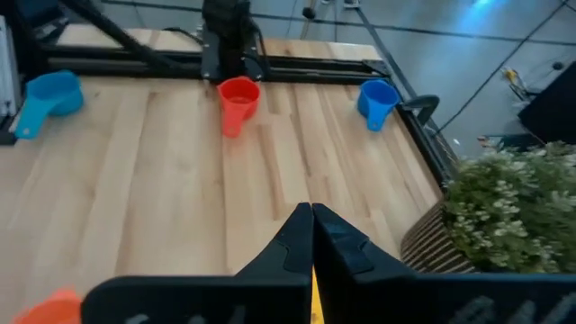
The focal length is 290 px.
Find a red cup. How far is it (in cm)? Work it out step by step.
Position in the image: (238, 90)
Opposite edges: (222, 108), (257, 104)
Span in pixels = sqrt((257 - 222)**2 + (108 - 104)**2) = 35 px
Actual span ~ 6.5 cm
Distance = focal length * actual span / span in pixels = 290 * 6.5 / 35 = 53.9 cm
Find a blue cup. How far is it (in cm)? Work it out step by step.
Position in the image: (379, 98)
Opposite edges: (360, 94), (389, 113)
Span in pixels = sqrt((389 - 360)**2 + (113 - 94)**2) = 35 px
Actual span ~ 6.9 cm
Distance = focal length * actual span / span in pixels = 290 * 6.9 / 35 = 57.2 cm
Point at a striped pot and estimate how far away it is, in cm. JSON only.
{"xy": [430, 255], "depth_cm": 37.0}
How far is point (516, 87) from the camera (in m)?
2.561
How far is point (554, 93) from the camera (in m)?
2.022
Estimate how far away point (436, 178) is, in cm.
54.6
